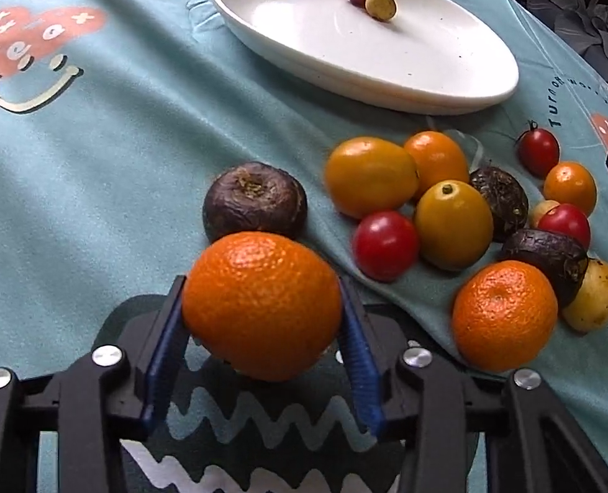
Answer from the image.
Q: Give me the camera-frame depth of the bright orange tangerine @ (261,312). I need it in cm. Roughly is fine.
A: ~9 cm
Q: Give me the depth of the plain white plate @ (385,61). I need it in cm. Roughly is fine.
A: ~26 cm
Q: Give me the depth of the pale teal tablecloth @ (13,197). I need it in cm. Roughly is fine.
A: ~14 cm
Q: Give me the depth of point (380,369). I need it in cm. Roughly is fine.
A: ~8 cm
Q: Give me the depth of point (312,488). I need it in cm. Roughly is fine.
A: ~11 cm
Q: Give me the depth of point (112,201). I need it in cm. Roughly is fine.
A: ~15 cm
